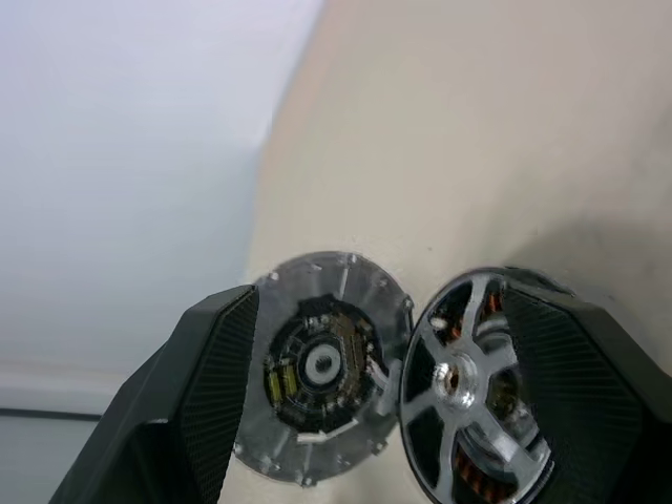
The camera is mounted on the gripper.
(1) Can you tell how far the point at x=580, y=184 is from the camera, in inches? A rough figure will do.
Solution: 6
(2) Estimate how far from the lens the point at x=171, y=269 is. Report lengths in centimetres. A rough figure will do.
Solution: 89
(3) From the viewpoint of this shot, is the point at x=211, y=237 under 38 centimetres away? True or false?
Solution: false
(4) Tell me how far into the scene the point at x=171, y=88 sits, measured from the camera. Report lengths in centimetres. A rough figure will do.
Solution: 61
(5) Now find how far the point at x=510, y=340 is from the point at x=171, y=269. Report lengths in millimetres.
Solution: 866
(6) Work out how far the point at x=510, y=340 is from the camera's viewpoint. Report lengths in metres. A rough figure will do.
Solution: 0.11
